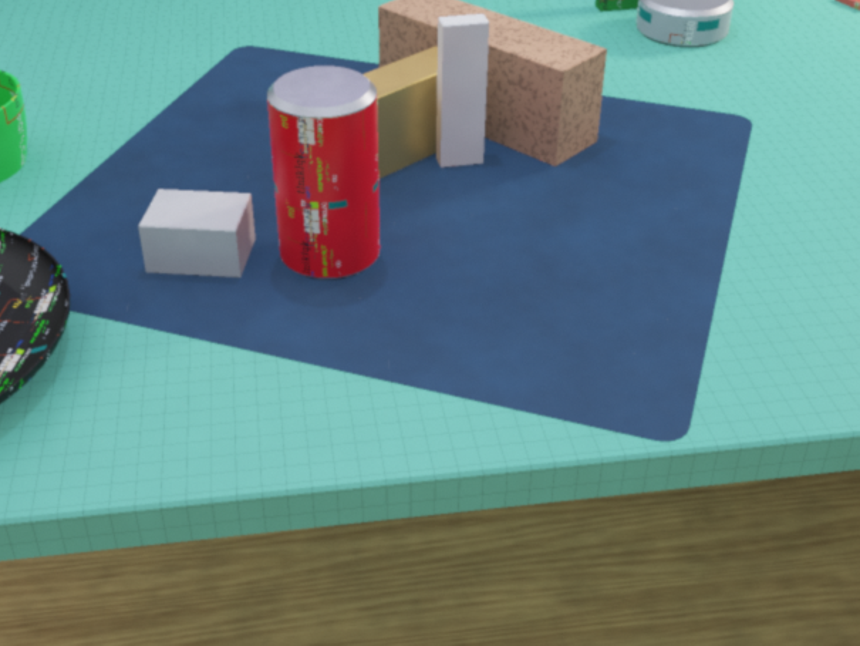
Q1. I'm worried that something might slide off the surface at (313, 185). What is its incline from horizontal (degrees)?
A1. 90 deg.

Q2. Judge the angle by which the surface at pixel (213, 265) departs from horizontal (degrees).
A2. 90 deg.

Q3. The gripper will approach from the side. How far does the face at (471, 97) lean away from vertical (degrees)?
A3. 0 deg.

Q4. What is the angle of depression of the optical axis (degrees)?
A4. 37 deg.

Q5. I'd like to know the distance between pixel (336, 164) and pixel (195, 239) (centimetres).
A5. 10.9 cm.

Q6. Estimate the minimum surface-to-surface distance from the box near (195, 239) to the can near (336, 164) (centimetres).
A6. 2.1 cm.

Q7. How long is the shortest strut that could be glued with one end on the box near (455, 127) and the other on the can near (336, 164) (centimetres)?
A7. 10.8 cm.

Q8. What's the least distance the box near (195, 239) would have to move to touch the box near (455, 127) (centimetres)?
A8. 16.2 cm.

